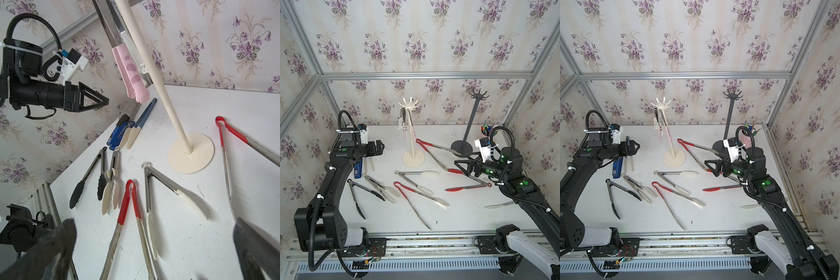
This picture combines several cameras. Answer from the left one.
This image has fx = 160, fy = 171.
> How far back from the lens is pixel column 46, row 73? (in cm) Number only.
39
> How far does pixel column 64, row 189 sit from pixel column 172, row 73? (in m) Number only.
0.69
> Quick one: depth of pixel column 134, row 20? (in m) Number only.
0.27
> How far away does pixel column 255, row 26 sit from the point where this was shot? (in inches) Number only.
17
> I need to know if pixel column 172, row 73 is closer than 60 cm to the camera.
nope
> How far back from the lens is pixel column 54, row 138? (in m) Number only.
0.75
